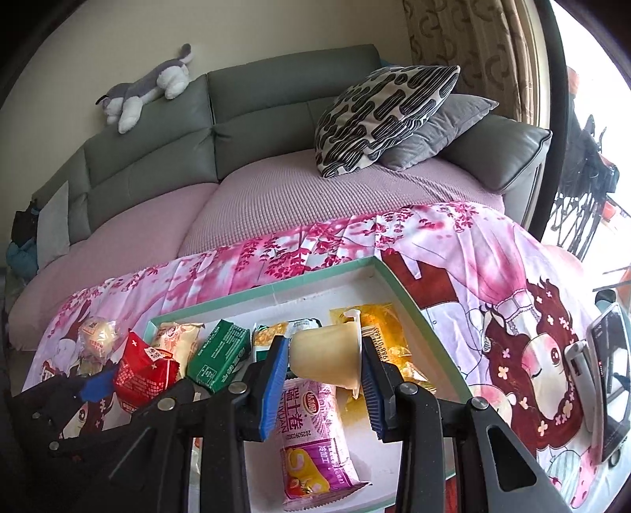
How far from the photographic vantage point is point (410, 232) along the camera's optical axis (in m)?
0.344

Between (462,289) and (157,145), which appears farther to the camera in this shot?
(157,145)

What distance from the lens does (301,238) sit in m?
0.370

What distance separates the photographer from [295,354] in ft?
0.382

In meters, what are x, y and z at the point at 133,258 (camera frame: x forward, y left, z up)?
(0.458, 0.448, 0.048)

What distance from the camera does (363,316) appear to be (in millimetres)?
192

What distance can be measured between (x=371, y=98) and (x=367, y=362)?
55.5 cm

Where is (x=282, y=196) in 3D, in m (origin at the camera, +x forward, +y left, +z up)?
(0.480, 0.077, 0.169)

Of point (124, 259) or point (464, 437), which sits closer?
point (464, 437)

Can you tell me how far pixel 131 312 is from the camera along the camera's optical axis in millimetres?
301

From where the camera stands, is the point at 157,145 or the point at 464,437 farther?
the point at 157,145

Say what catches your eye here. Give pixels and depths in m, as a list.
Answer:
- purple roll packet (312, 430): 0.136 m

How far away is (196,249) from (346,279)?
316mm

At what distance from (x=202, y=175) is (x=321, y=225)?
725 millimetres

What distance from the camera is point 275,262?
32.9cm

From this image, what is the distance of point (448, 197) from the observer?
45.0 cm

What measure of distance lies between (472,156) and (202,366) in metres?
0.691

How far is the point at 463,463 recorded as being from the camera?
0.048 m
